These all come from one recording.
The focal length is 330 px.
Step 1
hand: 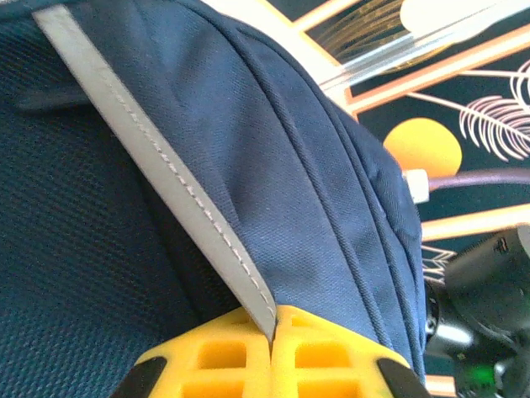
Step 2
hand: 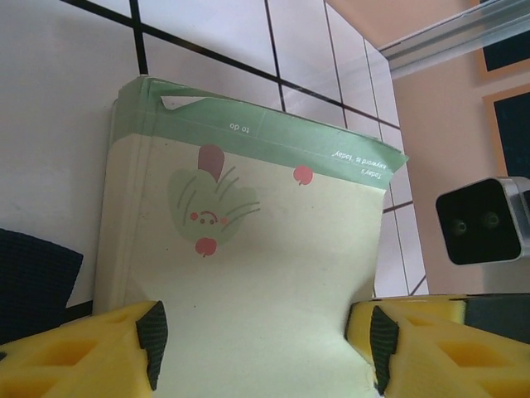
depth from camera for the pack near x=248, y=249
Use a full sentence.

From the viewpoint of this photo, the pack near x=248, y=249 is 10.7 centimetres away.

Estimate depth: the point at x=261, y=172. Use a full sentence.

The depth at the point at x=261, y=172 is 10.7 centimetres.

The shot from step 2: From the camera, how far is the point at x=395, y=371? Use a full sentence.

From the lens, the point at x=395, y=371 is about 8.1 centimetres away.

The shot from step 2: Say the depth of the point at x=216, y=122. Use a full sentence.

Looking through the camera, the point at x=216, y=122 is about 9.8 centimetres away.

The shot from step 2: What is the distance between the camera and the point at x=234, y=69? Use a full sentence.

Looking through the camera, the point at x=234, y=69 is about 17.3 centimetres away.

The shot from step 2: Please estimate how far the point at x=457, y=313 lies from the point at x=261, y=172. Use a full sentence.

distance from the point at x=457, y=313 to the point at x=261, y=172 is roughly 8.3 centimetres

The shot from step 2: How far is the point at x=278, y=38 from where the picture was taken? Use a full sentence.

The camera is separated from the point at x=278, y=38 by 21.4 centimetres.

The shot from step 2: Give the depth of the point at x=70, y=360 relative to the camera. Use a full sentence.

In camera coordinates, the point at x=70, y=360 has a depth of 7.4 centimetres.

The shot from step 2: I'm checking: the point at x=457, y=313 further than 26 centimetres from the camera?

No

